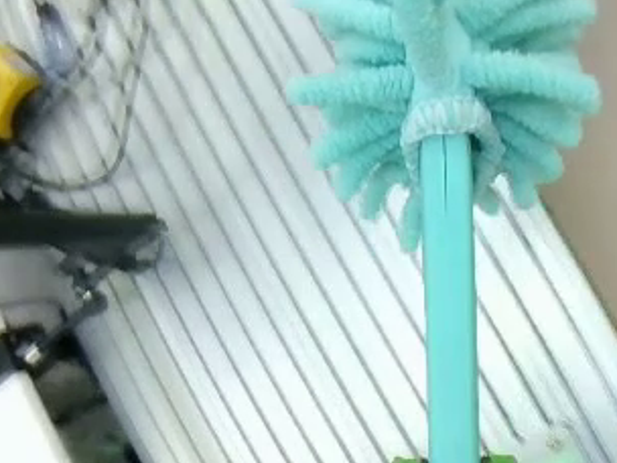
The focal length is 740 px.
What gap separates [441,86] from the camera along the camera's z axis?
0.14 m

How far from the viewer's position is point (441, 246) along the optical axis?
0.14 metres

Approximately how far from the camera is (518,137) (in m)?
0.15

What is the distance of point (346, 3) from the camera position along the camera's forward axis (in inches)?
5.79

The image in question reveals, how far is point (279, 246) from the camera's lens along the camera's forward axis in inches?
22.48

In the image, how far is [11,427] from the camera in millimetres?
672

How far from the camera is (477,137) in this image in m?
0.14

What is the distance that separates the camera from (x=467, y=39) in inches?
5.57

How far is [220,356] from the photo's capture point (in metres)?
0.60
